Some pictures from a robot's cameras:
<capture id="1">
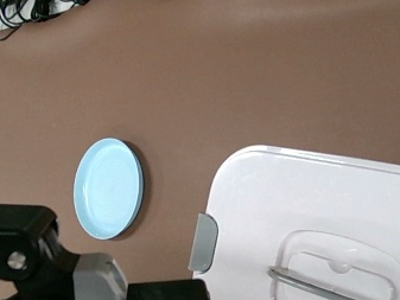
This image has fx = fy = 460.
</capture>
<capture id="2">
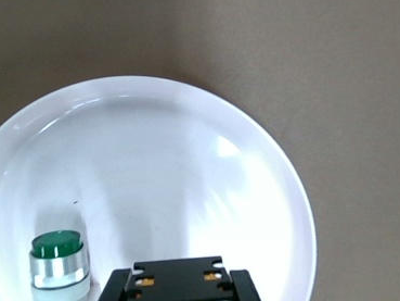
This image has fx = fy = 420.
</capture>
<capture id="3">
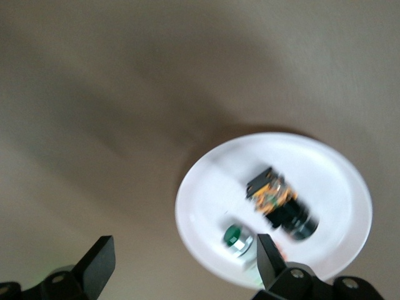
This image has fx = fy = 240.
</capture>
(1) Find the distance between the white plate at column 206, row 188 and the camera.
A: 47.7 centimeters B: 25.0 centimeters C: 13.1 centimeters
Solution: B
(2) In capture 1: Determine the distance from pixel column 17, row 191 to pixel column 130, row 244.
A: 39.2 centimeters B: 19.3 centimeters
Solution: A
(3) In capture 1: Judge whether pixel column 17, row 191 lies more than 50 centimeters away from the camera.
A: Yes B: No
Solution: A
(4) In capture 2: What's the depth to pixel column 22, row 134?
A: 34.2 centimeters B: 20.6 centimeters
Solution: B
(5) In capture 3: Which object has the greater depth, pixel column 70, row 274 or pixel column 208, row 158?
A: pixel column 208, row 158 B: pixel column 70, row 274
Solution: A
